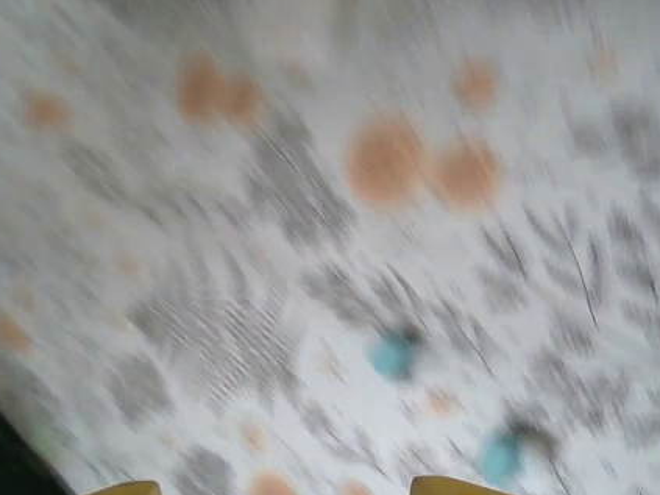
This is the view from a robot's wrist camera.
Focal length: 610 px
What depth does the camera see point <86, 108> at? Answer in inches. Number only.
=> 18.0
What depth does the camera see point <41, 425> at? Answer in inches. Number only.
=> 19.5
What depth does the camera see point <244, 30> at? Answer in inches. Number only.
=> 13.8
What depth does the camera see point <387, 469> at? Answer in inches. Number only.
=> 11.2
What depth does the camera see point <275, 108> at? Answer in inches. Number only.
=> 13.2
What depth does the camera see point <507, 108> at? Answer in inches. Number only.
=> 10.1
